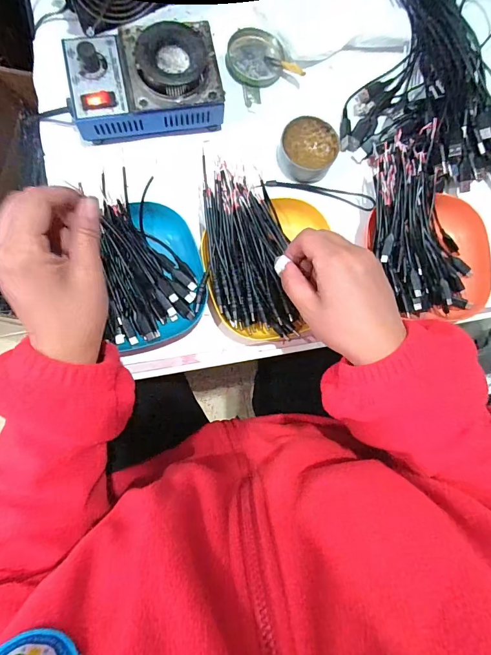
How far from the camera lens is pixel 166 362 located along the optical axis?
0.382m

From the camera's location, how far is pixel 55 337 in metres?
0.254

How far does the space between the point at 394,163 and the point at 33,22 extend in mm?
423

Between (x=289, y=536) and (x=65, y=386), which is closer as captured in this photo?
(x=289, y=536)

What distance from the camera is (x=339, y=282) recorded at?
28.4 centimetres

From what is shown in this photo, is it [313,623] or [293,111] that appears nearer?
[313,623]

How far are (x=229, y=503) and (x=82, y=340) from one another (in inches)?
6.14

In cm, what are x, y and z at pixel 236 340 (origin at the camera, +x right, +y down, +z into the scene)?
(-0.9, 1.4, 39.4)

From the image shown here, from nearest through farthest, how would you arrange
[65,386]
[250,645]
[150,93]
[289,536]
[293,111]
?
[250,645] < [289,536] < [65,386] < [150,93] < [293,111]

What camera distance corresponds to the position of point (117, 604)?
204mm

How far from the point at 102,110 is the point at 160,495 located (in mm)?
360

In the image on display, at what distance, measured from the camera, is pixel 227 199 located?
1.223 ft

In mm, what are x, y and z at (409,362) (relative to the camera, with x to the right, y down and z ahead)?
(120, 26, 273)

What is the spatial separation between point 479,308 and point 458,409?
0.166m

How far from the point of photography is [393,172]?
1.258ft

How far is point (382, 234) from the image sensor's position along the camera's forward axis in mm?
390

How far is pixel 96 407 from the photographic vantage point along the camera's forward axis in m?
0.269

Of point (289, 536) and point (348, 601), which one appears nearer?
point (348, 601)

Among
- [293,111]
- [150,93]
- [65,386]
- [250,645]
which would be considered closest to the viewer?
[250,645]

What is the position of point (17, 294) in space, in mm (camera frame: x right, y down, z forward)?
(-145, -21, 239)

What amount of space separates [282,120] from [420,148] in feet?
0.507

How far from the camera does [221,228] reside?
37.1cm

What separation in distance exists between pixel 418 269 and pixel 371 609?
31.0cm
